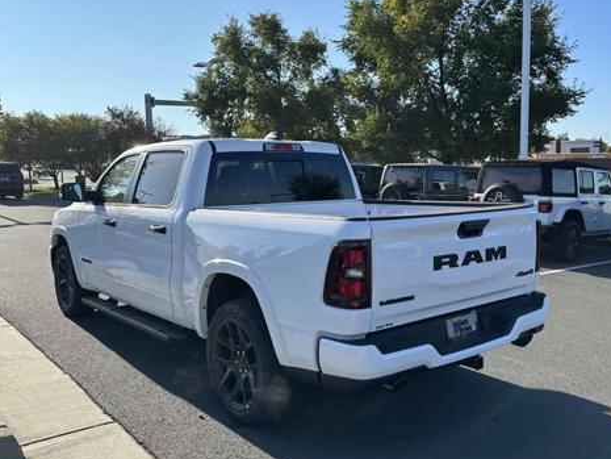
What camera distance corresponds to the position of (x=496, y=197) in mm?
10840

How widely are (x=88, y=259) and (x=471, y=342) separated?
13.3ft

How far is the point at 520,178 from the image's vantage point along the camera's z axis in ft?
37.6

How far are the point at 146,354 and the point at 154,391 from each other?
0.96 m

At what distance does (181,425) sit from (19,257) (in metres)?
8.64

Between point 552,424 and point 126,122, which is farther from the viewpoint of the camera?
point 126,122

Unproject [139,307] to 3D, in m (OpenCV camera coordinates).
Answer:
(-1.44, 0.67, 5.41)

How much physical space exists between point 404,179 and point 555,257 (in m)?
4.71

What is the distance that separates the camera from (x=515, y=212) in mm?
4293

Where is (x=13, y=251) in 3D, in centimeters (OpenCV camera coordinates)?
(-568, 43, 1224)

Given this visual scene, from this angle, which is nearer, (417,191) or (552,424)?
(552,424)

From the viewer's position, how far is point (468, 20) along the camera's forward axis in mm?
20276

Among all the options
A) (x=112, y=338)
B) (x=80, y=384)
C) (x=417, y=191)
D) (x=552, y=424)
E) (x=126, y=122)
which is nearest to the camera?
(x=552, y=424)

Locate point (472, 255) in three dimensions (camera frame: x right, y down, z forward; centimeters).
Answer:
(109, 17, 394)

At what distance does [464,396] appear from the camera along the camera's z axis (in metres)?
4.58

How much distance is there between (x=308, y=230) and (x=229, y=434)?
151cm

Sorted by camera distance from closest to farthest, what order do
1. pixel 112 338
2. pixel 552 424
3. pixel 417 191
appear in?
1. pixel 552 424
2. pixel 112 338
3. pixel 417 191

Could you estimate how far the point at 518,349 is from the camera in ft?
18.6

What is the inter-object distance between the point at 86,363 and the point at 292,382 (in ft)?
7.42

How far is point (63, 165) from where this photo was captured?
122 feet

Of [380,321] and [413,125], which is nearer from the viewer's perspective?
[380,321]

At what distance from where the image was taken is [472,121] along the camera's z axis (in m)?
20.2

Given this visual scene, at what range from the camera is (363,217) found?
3.44 metres
